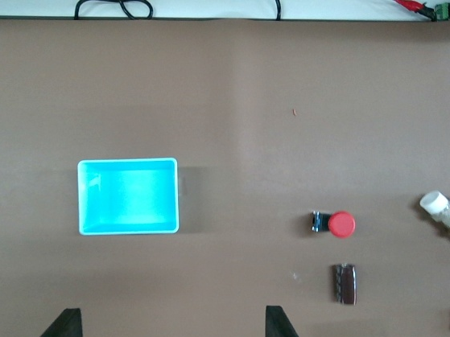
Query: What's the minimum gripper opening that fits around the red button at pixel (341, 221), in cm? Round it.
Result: About 4 cm
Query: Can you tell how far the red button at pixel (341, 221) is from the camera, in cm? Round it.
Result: About 45 cm
